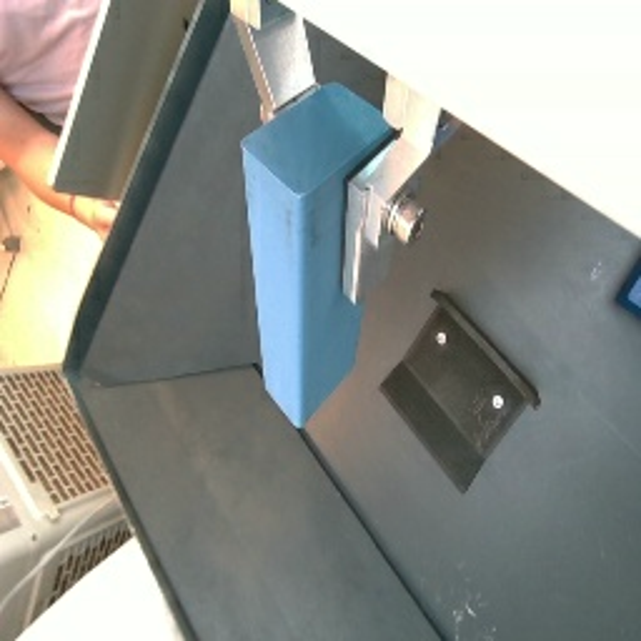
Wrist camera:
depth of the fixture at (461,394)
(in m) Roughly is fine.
0.43 m.
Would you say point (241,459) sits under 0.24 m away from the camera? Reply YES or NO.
NO.
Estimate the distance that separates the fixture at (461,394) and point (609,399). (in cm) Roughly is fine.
13 cm.
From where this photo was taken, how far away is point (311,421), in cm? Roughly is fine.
52 cm.
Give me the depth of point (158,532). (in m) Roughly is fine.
0.46 m.
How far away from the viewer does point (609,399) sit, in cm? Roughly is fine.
37 cm.
